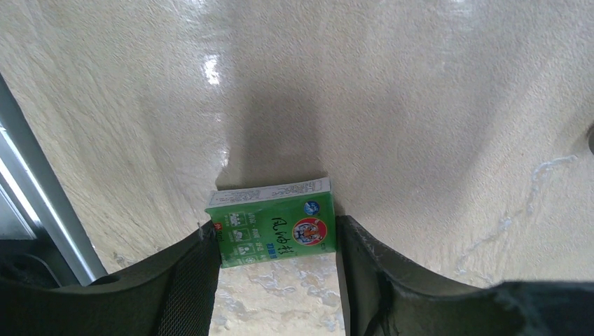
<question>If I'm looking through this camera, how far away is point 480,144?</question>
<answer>It's 0.129 m away.</answer>
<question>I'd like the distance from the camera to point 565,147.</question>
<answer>That's 0.128 m.</answer>
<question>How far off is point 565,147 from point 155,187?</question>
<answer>About 0.187 m, straight-line.</answer>
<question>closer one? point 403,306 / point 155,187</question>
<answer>I'd say point 403,306.</answer>
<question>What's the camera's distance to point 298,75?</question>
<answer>Somewhere near 0.116 m.</answer>
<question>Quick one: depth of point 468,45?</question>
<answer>Around 0.108 m.</answer>
